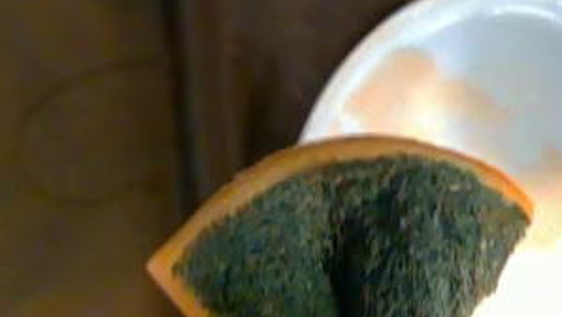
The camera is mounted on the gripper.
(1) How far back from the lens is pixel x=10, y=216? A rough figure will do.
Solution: 0.24 metres.
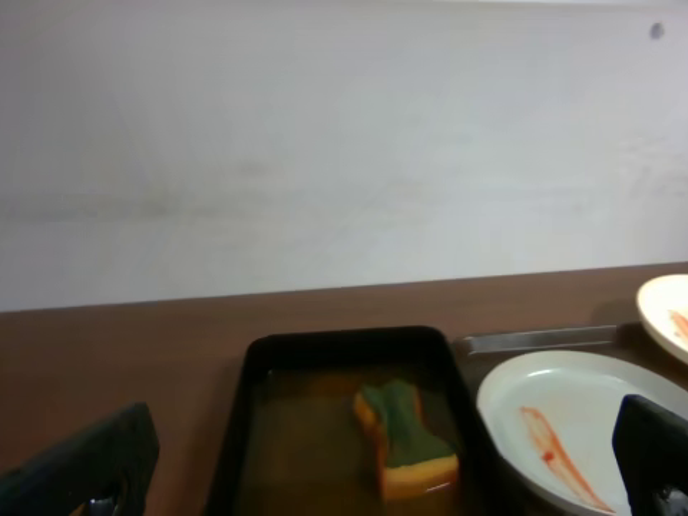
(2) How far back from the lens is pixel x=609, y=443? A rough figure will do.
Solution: 0.35 metres.
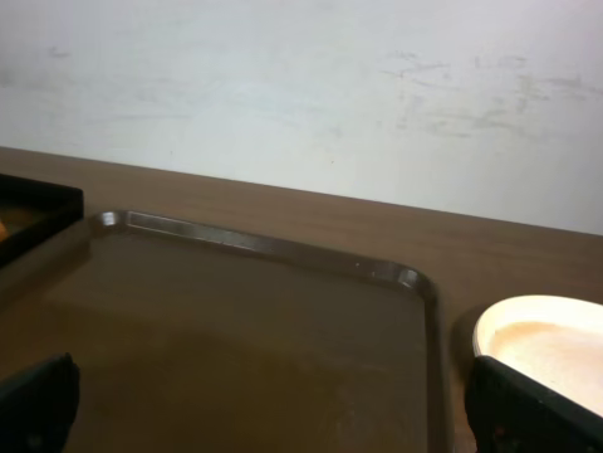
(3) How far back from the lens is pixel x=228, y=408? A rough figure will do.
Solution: 0.29 metres.
